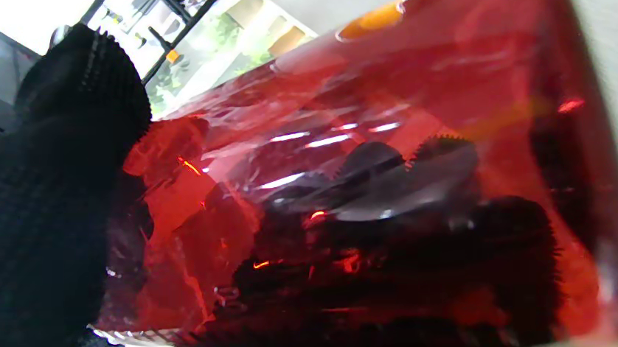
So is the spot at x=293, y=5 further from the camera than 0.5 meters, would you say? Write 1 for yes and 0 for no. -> 1
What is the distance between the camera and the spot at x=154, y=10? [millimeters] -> Approx. 2184 millimeters.
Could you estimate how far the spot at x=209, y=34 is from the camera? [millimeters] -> Approx. 961 millimeters.
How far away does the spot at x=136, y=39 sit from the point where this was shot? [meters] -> Approx. 2.236 meters.
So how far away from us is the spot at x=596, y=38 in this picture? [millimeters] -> Approx. 209 millimeters.
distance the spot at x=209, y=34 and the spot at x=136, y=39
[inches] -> Approx. 60.6 inches.
